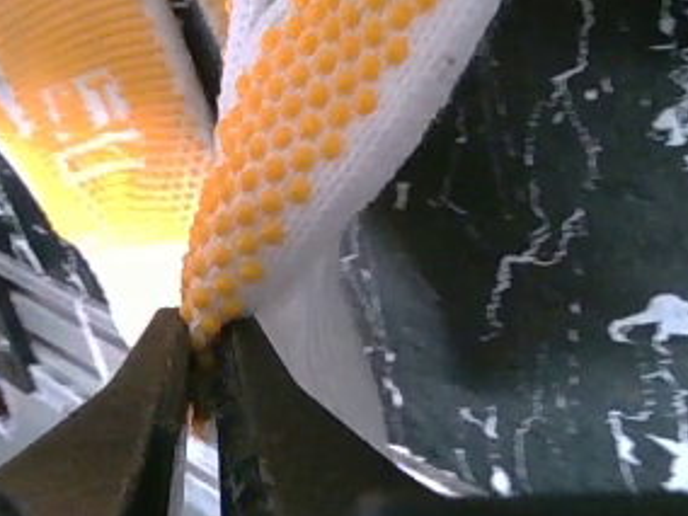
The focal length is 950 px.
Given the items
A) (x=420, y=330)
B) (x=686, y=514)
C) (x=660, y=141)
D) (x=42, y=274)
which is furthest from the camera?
(x=42, y=274)

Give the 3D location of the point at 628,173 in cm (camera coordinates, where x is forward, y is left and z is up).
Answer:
(17.7, -5.0, 1.5)

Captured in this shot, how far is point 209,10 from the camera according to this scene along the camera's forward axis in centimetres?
21.9

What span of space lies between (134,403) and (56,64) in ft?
0.670

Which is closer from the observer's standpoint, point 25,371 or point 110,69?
point 110,69

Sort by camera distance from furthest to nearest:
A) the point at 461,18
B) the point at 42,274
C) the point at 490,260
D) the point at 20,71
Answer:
the point at 42,274 > the point at 20,71 > the point at 490,260 > the point at 461,18

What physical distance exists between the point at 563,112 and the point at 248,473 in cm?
11.5

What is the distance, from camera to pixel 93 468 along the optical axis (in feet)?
0.266

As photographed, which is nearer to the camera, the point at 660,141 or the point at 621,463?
the point at 660,141

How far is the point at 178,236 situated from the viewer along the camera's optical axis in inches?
10.70

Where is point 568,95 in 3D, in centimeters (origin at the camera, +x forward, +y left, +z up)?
(17.6, -4.0, 3.0)

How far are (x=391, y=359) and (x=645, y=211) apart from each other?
9.6cm

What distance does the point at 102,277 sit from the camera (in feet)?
1.065

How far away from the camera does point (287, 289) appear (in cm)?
13.0

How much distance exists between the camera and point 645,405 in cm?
20.7

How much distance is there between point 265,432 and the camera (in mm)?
92

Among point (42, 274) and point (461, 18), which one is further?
point (42, 274)

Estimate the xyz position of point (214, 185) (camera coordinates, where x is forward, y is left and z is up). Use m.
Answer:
(0.129, 0.018, 0.010)

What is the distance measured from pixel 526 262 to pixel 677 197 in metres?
0.040

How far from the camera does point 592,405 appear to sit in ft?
0.711

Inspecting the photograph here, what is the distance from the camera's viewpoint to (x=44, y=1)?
0.867 feet

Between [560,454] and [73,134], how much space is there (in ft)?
0.553

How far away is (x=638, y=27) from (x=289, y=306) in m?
0.075
